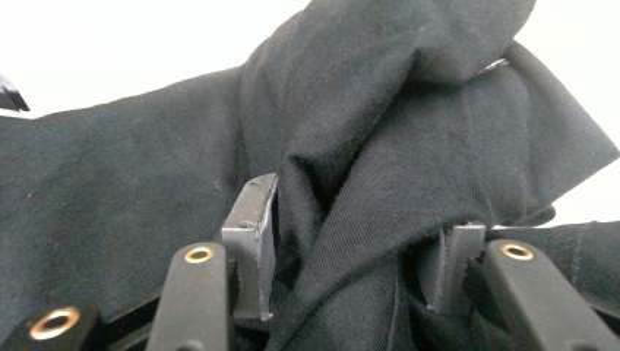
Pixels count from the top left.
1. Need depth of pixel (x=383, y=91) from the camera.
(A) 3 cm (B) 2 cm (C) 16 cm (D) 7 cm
D
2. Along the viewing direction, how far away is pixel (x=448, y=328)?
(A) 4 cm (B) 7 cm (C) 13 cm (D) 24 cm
B
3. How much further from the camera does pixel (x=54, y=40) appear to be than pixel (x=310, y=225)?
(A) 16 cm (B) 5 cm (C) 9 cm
A
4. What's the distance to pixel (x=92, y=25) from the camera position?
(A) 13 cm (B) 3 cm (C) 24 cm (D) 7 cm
C
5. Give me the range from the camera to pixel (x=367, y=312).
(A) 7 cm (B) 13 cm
A
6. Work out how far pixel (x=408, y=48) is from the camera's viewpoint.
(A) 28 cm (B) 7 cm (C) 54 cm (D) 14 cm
B
